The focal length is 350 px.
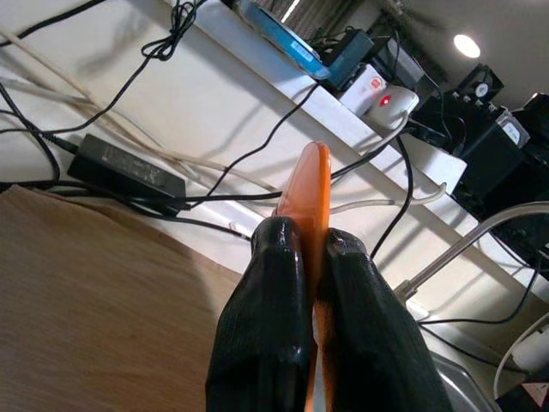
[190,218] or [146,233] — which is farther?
[190,218]

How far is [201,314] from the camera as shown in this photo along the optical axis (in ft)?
1.168

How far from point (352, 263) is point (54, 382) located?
243 mm

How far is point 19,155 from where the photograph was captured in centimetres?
35.4

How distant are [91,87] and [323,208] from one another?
421 millimetres

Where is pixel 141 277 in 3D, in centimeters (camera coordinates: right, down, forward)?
(-13.2, 6.9, 34.2)

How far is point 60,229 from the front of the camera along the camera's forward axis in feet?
1.024

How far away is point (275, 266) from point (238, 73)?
0.408 meters

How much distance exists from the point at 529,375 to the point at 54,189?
2.806ft

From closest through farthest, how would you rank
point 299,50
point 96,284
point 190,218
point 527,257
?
point 96,284
point 299,50
point 190,218
point 527,257

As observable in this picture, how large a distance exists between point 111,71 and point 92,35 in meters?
0.040

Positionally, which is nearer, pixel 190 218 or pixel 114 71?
pixel 114 71

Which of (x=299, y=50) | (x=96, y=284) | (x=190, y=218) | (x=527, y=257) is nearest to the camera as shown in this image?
(x=96, y=284)

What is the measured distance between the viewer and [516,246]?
0.658 meters

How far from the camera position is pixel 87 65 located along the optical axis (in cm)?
40.0

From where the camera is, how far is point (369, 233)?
1.955ft

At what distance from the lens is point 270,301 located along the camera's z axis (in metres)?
0.065

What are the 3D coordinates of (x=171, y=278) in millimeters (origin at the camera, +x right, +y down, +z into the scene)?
(-111, 75, 368)

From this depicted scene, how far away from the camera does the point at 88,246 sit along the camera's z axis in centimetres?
32.5

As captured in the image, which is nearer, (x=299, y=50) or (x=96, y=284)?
(x=96, y=284)

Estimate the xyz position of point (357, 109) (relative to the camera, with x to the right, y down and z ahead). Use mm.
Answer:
(120, -146, 521)

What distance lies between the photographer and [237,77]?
1.439ft

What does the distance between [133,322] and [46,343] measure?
0.068 metres
